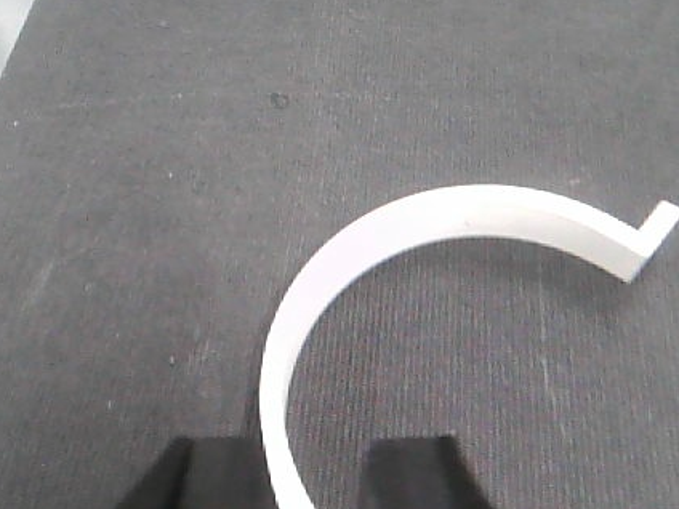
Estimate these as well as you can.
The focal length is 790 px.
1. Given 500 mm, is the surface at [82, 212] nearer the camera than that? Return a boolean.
true
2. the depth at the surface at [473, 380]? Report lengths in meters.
I'd say 0.286 m.
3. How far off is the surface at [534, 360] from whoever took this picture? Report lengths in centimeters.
Looks like 28.9 cm.
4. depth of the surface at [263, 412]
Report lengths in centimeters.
That's 25.9 cm.
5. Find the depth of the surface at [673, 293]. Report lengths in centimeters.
Estimated at 29.5 cm.
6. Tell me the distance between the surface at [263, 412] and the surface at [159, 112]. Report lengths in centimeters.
Just about 16.5 cm.
